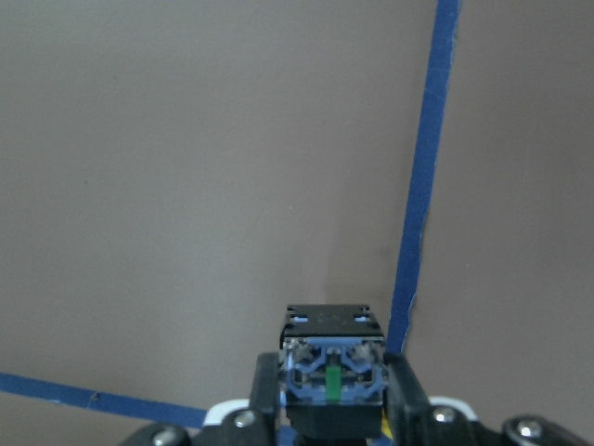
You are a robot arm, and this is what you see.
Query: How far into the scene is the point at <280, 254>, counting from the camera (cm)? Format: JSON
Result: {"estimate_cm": 19.9}
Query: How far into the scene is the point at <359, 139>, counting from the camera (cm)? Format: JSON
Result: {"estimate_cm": 19.3}
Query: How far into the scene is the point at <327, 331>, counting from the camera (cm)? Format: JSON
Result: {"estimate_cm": 15.6}
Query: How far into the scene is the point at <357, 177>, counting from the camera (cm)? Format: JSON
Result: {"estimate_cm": 19.4}
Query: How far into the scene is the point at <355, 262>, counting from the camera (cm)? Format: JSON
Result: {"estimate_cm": 19.5}
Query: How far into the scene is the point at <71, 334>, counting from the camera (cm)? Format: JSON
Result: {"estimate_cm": 21.2}
